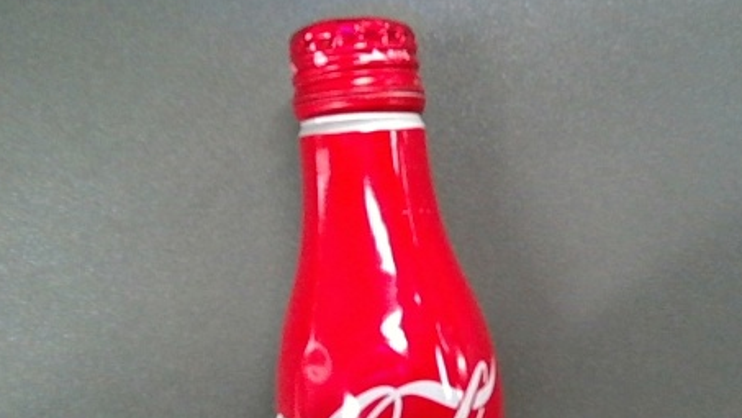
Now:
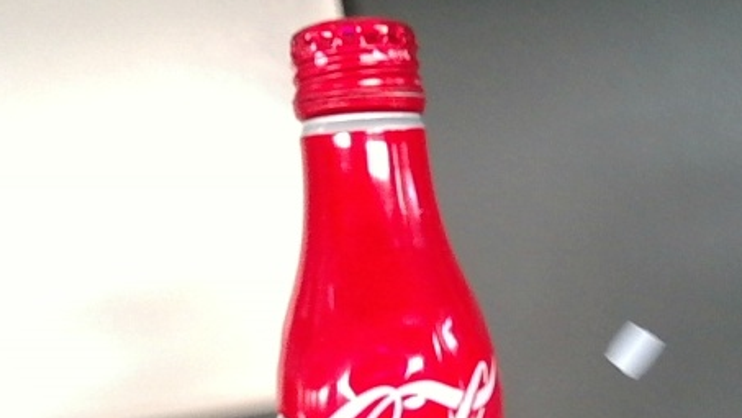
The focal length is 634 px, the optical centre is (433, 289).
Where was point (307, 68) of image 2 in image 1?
moved
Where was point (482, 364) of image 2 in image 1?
moved
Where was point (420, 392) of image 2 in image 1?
moved
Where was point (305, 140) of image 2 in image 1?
moved
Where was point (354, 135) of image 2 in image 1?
moved
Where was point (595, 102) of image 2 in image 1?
out of view
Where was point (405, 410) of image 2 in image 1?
moved
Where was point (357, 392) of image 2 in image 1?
moved
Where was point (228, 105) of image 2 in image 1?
out of view
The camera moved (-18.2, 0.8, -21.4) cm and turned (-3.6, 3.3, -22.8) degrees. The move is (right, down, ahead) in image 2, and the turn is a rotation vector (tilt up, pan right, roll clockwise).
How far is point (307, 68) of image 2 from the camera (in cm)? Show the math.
In image 1: it moved, so can't triangulate
Depth by eye ~ 12.2 cm
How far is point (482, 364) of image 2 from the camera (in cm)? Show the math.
In image 1: it moved, so can't triangulate
Depth by eye ~ 12.8 cm
